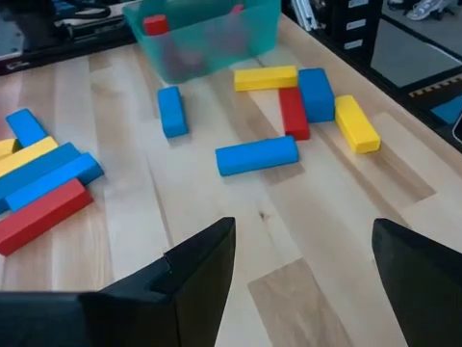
Question: What's the straight-line gap from fingertip to the yellow block at (358,131)? Report lengths in centimeters.
Answer: about 21.2 cm

Question: What's the straight-line gap from fingertip to the red block at (20,227)? Report lengths in centimeters.
Answer: about 25.6 cm

Question: What's the straight-line gap from fingertip to the blue block at (272,152)? Report lengths in centimeters.
Answer: about 18.4 cm

